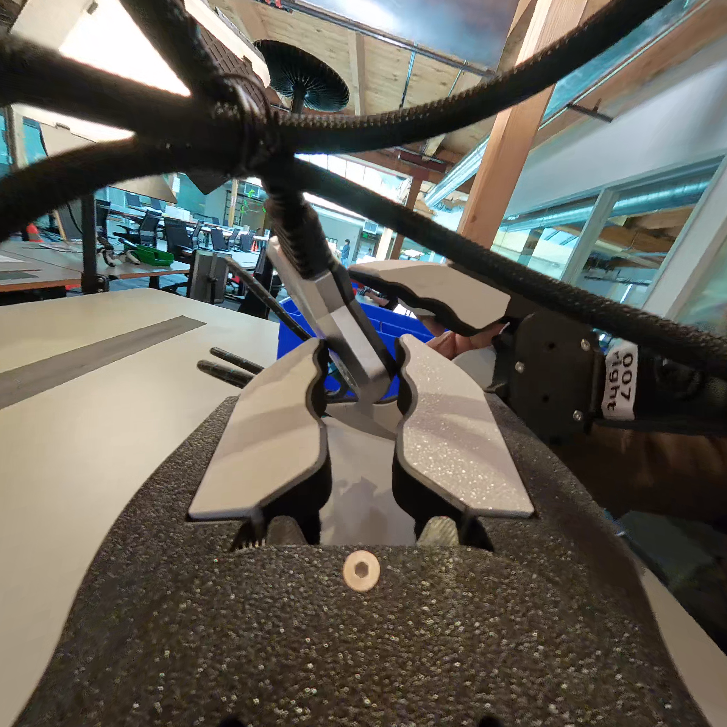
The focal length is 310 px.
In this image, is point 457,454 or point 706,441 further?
point 706,441

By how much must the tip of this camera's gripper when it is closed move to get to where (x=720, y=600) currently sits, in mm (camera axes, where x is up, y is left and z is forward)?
(-208, -299, 111)

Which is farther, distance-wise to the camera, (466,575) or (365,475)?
(365,475)

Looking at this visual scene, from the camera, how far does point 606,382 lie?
0.536 ft

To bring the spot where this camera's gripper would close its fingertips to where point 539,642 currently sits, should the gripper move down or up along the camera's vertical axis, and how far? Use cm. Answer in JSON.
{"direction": "down", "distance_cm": 4.8}

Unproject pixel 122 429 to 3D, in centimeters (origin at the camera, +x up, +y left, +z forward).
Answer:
(-5.5, 20.2, 25.5)

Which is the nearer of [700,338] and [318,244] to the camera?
[700,338]

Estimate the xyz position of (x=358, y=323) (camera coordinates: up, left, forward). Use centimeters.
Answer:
(1.5, 0.2, 11.8)

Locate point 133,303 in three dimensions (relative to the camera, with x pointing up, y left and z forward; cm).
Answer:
(10.5, 40.2, 53.3)

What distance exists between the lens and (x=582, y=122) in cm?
311.2

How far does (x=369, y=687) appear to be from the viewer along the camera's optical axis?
39 mm

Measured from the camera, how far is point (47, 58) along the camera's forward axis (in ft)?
0.152

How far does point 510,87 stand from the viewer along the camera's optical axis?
0.064 m

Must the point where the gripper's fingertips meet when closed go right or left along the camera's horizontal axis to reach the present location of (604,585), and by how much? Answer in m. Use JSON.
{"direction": "right", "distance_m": 0.041}

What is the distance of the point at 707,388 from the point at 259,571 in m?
0.139

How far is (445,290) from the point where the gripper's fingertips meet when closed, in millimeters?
59

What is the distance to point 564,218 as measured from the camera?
3.513 m

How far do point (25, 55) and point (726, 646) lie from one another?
469 millimetres

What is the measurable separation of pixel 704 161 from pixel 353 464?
9.481 ft

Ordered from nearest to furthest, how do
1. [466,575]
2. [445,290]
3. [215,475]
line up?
[466,575]
[215,475]
[445,290]

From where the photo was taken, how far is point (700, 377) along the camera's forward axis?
10.1cm

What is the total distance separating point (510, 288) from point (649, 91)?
380.6 cm

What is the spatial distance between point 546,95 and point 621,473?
6.332 ft

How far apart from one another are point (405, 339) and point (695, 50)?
3641mm

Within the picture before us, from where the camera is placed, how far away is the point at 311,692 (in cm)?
3.8

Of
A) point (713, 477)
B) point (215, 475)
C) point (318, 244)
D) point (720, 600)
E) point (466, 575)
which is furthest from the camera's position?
point (720, 600)

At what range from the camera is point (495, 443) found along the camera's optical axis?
7.7 centimetres
